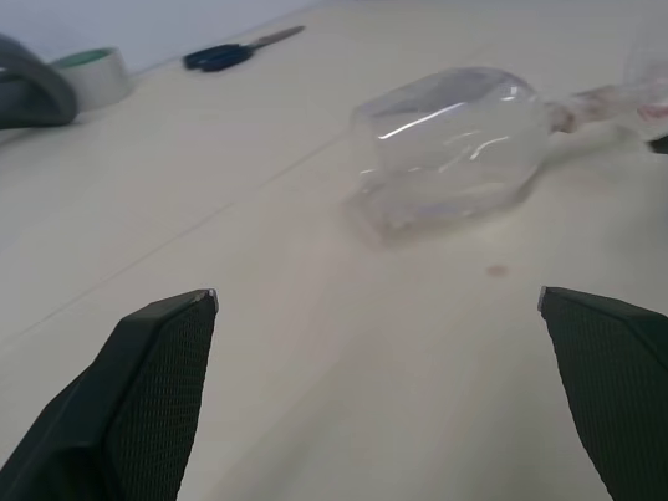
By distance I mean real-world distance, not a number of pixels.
The segment joining pixel (x=480, y=182) and pixel (x=658, y=340) has a length of 6.9 in.
Relative to the camera, pixel (x=18, y=54) sits at a depth of 17.1 in.
The direct distance between pixel (x=330, y=276) and pixel (x=327, y=369) works out to 2.2 in.
Between pixel (x=658, y=340) and pixel (x=330, y=276), the lens is nearest to pixel (x=658, y=340).
In camera coordinates, pixel (x=188, y=208) has a depth of 11.9 in.
Pixel (x=291, y=473) lies at a distance from pixel (x=18, y=54) of about 18.2 in.
Pixel (x=327, y=369) lies at roughly 7.1 in from the camera.
